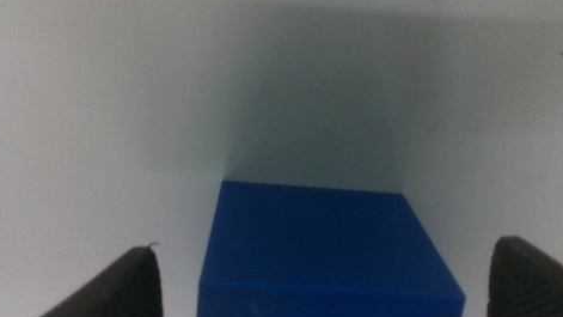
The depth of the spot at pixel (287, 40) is 15.0 centimetres.
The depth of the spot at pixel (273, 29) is 14.9 centimetres.
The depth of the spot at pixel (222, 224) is 13.1 centimetres.
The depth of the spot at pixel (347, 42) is 15.0 centimetres.
